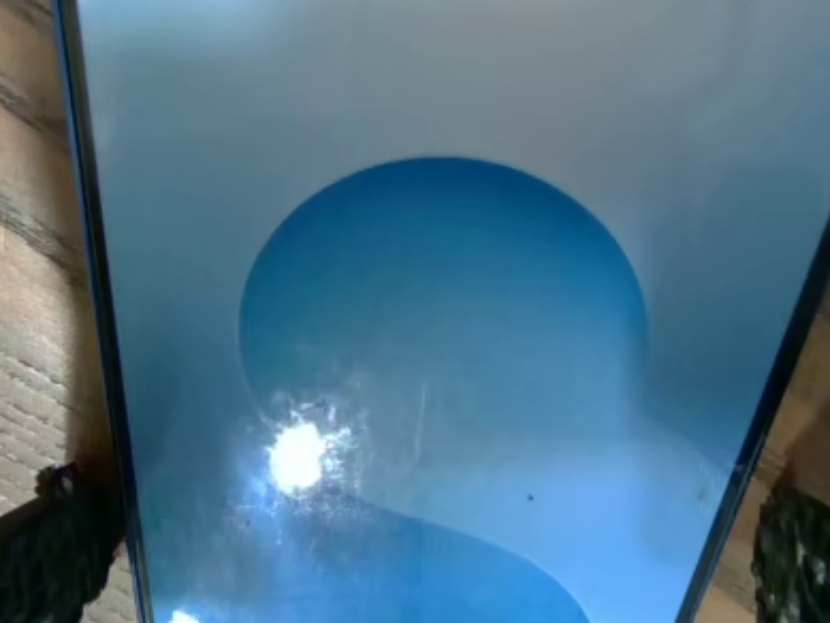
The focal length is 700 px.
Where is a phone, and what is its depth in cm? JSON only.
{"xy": [479, 131], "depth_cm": 6.5}
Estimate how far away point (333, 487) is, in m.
0.085
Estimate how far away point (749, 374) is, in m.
0.077
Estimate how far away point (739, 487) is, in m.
0.086
